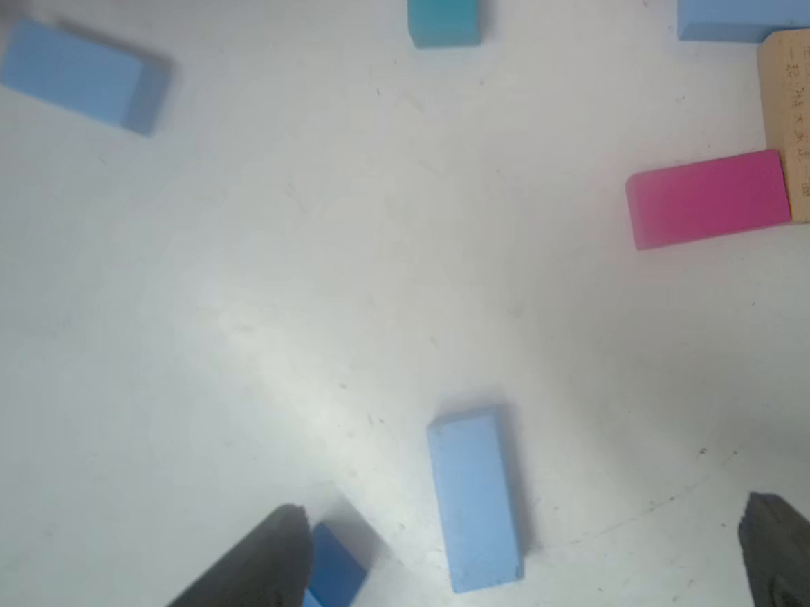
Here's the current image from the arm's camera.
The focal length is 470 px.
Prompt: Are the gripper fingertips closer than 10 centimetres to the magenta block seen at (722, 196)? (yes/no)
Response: No.

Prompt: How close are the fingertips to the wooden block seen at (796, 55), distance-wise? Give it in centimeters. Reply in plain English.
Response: About 19.3 centimetres straight-line.

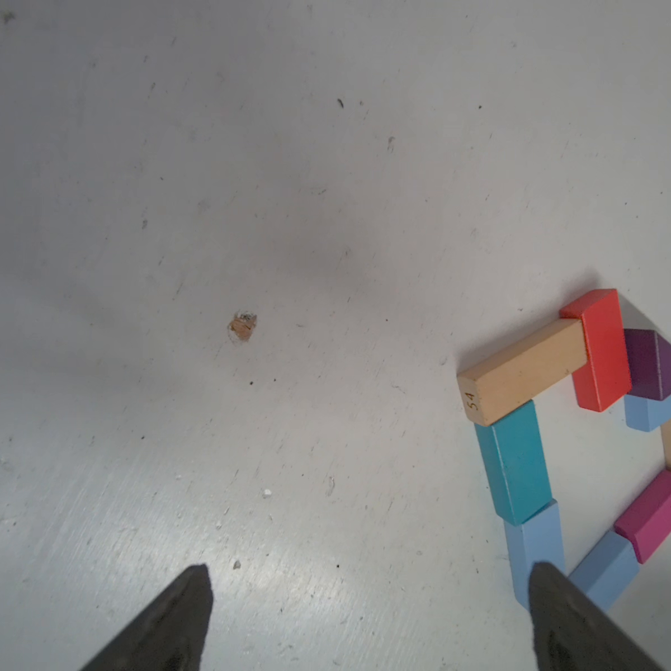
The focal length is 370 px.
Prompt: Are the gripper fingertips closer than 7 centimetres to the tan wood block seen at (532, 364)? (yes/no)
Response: No.

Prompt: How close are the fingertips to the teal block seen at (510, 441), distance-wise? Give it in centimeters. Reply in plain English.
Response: About 13.4 centimetres straight-line.

